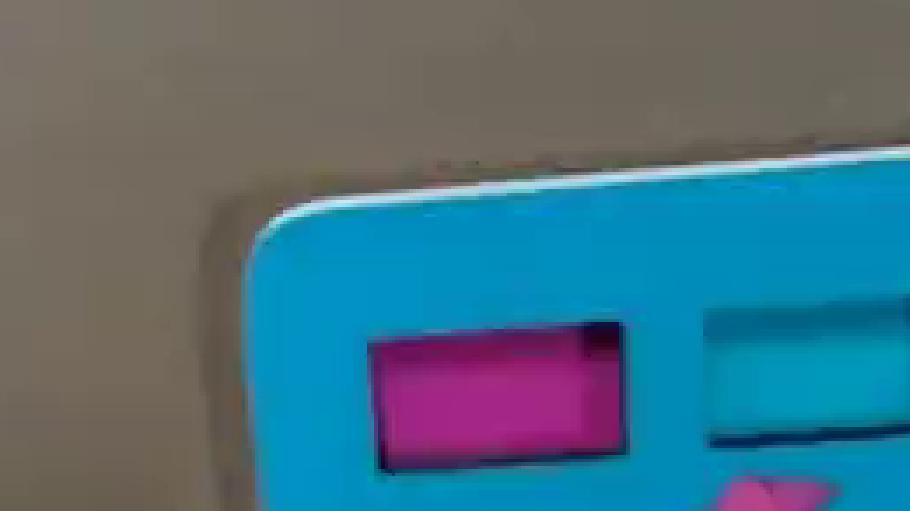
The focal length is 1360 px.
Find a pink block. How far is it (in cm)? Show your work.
Position in the image: (495, 397)
Edge pixels: (375, 407), (619, 387)
Apparent span = sqrt((619 - 375)^2 + (407 - 387)^2) = 245 px
Actual span ≈ 2.3 cm
Distance = focal length * actual span / apparent span = 1360 * 2.3 / 245 = 12.8 cm
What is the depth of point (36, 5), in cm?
12.6
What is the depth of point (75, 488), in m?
0.141
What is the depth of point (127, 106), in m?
0.129
